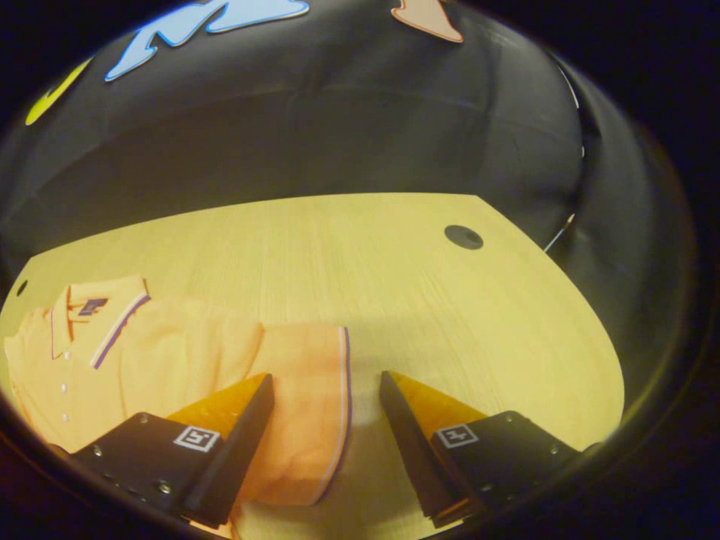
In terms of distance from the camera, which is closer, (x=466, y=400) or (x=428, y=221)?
(x=466, y=400)

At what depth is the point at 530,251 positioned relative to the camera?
272mm

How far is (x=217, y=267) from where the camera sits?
0.20 m

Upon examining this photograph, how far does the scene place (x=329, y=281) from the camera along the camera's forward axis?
201 millimetres

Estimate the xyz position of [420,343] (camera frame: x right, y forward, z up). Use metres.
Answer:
(0.045, 0.163, -0.060)

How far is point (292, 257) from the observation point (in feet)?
0.72

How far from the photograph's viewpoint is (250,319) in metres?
0.16

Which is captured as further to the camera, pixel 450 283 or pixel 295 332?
pixel 450 283

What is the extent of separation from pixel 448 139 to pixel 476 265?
255mm

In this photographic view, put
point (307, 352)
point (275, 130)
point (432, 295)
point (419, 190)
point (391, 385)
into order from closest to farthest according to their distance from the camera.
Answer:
1. point (391, 385)
2. point (307, 352)
3. point (432, 295)
4. point (275, 130)
5. point (419, 190)

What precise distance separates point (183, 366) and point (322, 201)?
0.904 ft

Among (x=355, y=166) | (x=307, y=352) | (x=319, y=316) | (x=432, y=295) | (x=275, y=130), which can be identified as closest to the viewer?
(x=307, y=352)

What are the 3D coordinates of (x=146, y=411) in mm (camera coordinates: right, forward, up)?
(-141, 84, -112)

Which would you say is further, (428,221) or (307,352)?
(428,221)

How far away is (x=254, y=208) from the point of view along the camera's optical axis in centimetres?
28.9

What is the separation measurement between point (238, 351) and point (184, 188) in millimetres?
296

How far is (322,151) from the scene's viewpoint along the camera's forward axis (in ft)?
0.98

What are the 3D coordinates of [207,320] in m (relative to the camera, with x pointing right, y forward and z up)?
(-0.117, 0.155, -0.045)

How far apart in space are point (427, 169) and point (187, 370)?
0.43 meters

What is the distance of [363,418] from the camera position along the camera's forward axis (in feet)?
0.39

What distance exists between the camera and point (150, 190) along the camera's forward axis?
242mm

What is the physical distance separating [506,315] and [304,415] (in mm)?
189

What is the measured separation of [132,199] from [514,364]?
537 mm
